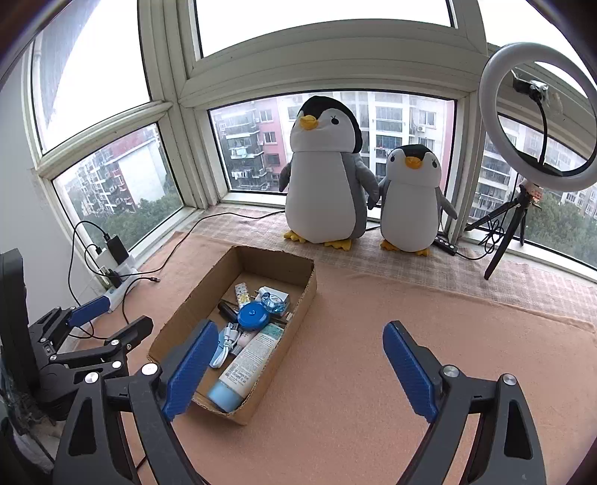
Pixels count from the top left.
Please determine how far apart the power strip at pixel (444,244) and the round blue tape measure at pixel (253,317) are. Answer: roughly 16.3 in
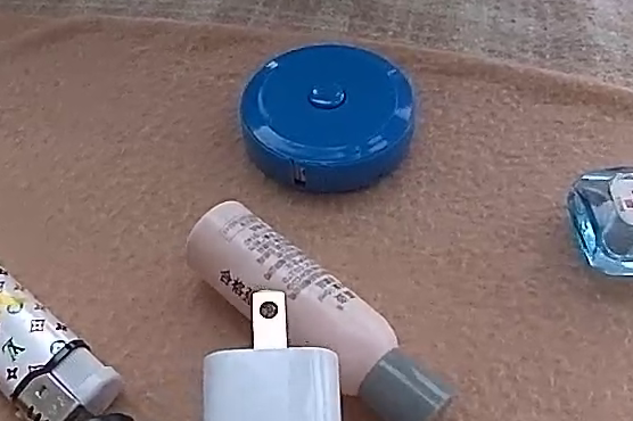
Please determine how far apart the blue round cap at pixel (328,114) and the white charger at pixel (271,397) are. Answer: roughly 4.0 in
